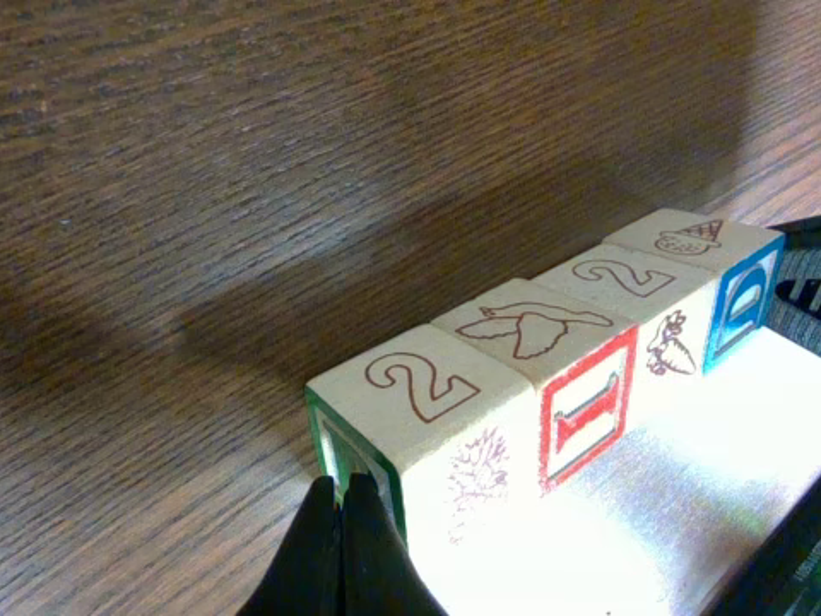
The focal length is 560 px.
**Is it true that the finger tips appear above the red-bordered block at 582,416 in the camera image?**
no

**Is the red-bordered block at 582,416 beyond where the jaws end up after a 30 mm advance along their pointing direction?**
no

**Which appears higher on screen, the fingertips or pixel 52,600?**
the fingertips

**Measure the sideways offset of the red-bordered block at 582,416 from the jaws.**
0.047 m right

